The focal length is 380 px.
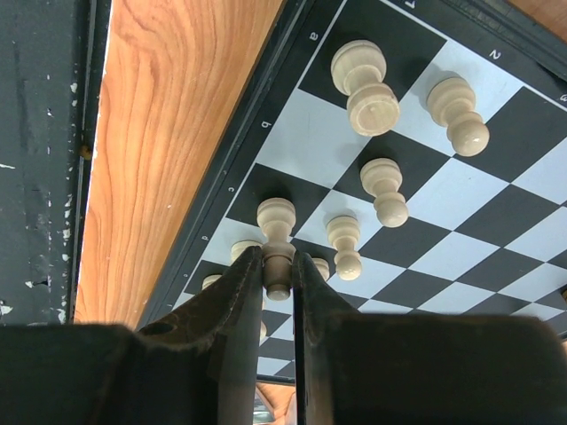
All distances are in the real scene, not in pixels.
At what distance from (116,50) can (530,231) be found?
20.4cm

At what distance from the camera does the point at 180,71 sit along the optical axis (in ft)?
0.468

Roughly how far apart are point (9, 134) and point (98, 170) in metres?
0.036

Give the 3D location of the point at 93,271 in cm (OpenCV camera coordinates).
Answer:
(-11.7, 3.7, 23.7)

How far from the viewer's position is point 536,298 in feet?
0.802

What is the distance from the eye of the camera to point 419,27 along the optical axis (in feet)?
0.372

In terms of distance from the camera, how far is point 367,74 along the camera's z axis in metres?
0.110

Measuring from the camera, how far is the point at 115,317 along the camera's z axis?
28.3 centimetres

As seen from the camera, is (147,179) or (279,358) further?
(279,358)

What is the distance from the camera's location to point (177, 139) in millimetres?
166

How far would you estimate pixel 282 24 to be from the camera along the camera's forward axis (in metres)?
0.112

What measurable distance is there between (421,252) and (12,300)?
26.6 centimetres

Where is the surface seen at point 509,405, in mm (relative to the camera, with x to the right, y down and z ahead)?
(18, 15, 29)

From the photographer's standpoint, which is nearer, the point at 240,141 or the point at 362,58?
the point at 362,58

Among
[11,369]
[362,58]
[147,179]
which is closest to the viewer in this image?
[11,369]

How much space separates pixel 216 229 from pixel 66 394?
150 mm

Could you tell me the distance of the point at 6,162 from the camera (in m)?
0.172

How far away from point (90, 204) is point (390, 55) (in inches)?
6.21

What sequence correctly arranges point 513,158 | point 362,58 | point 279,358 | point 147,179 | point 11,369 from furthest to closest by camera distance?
point 279,358
point 147,179
point 513,158
point 362,58
point 11,369

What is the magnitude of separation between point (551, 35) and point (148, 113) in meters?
0.145

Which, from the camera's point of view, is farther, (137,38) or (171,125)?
(171,125)

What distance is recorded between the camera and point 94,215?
0.200 meters

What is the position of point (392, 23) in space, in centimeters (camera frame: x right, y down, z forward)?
(3.3, -5.7, 11.2)
